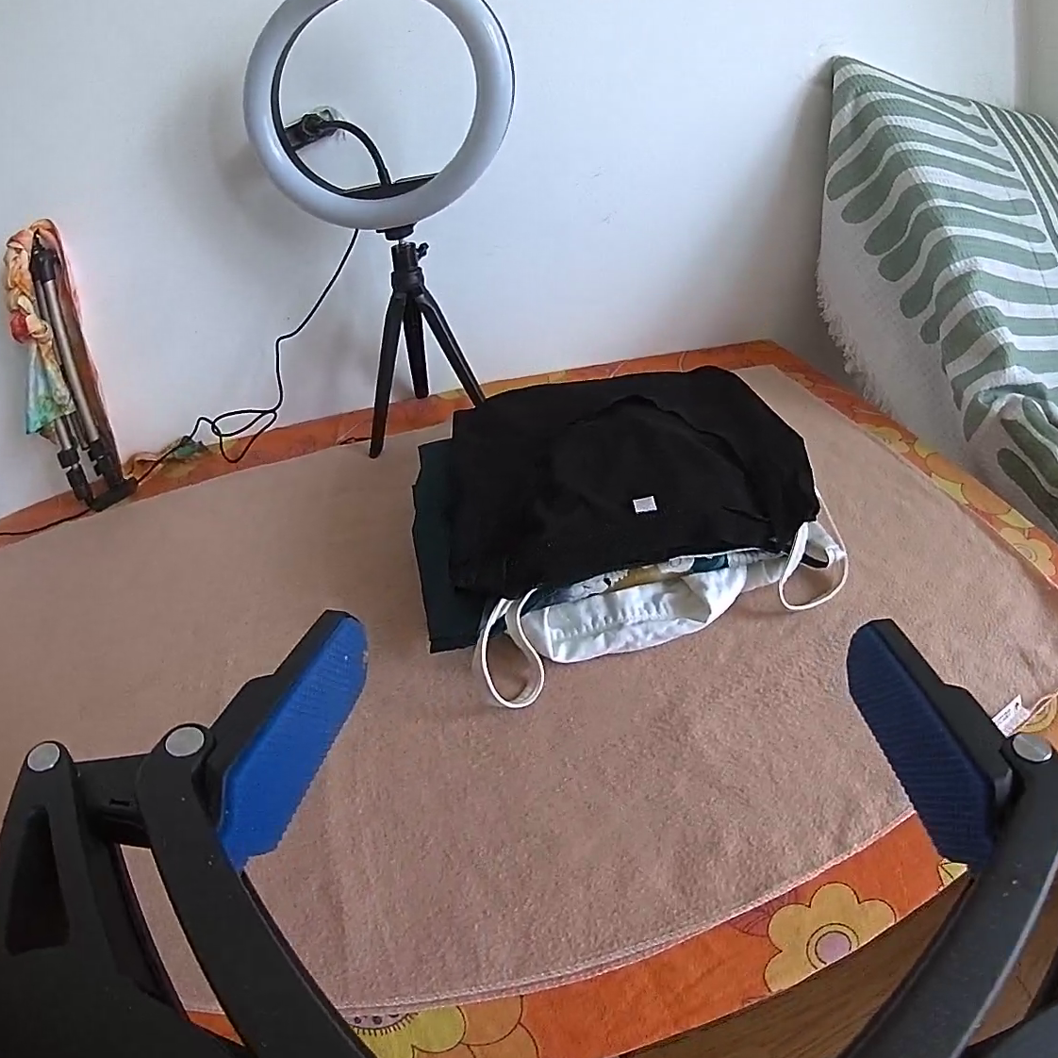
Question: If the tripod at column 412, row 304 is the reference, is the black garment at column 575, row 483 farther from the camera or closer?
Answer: closer

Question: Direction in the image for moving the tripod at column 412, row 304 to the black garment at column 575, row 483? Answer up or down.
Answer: down

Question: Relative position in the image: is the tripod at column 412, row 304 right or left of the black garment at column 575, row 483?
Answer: left

